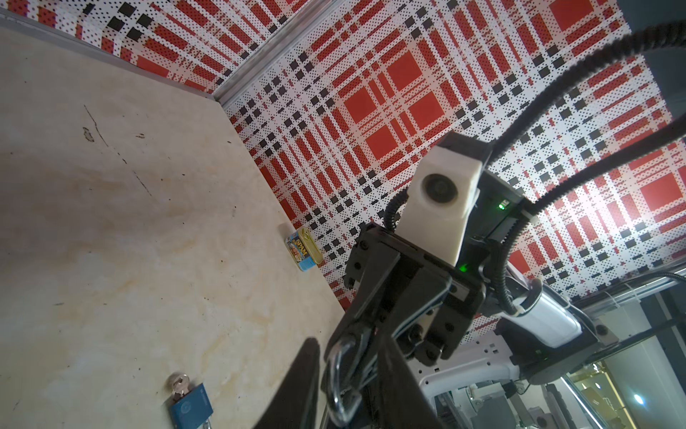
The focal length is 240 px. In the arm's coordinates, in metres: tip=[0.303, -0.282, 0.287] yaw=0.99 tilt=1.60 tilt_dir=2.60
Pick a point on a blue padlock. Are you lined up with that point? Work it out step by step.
Blue padlock: pixel (191, 412)
Where the gripper would land, going straight down: (329, 361)
Gap right in the image ≈ 0.068 m (as if seen from straight overhead; perspective puts the point's pixel left of the landing spot)
Gap up in the image ≈ 0.096 m (as if seen from straight overhead; perspective puts the point's pixel below the landing spot)
Image right, in the arm's axes = (cos(yaw), sin(yaw)) = (cos(0.99), sin(0.99)) = (0.549, 0.836)
Image up, in the arm's axes = (-sin(yaw), cos(yaw)) = (-0.836, 0.549)
Move = gap right * image right + gap up * image up = 0.068 * (0.549, 0.836) + 0.096 * (-0.836, 0.549) = (-0.043, 0.110) m
Goal = tip + move = (0.303, -0.282) + (-0.043, 0.110) = (0.260, -0.172) m
Distance to move = sqrt((-0.043)^2 + 0.110^2) = 0.118 m
Lined up (within 0.02 m)? 0.118 >= 0.02, so no
